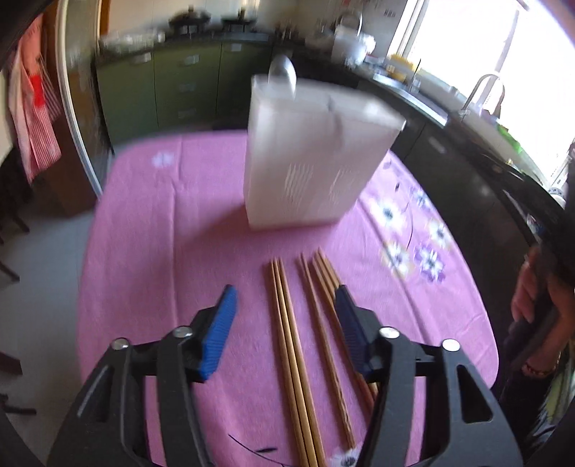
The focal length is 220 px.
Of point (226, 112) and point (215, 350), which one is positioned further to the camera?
point (226, 112)

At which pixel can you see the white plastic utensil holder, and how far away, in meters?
[308, 161], 0.190 meters

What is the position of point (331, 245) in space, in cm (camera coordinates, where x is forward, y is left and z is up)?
(27.5, -5.9, -1.3)

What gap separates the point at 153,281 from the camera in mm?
201

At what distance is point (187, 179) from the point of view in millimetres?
290

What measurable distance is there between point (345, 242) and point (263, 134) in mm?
178

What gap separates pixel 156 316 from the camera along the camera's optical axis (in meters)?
0.182

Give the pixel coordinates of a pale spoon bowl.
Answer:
(282, 73)

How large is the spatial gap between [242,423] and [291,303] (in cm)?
13.5

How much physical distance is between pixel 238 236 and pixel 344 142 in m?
0.156

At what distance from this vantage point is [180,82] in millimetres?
1122

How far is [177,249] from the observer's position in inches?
8.98

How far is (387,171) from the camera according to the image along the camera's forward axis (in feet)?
1.355

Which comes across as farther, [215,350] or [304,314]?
[304,314]

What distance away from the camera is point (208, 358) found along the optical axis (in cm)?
6.8

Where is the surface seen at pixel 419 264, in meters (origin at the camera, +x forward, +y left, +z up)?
(0.289, -0.205, -0.044)

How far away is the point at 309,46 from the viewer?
107.2 centimetres

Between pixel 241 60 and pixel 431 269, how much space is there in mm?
1688

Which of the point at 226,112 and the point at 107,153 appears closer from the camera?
the point at 107,153

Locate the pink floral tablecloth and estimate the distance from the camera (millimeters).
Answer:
[151,259], 214 millimeters

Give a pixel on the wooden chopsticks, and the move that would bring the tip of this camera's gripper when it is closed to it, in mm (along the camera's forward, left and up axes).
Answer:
(295, 345), offset (66, -11, -72)
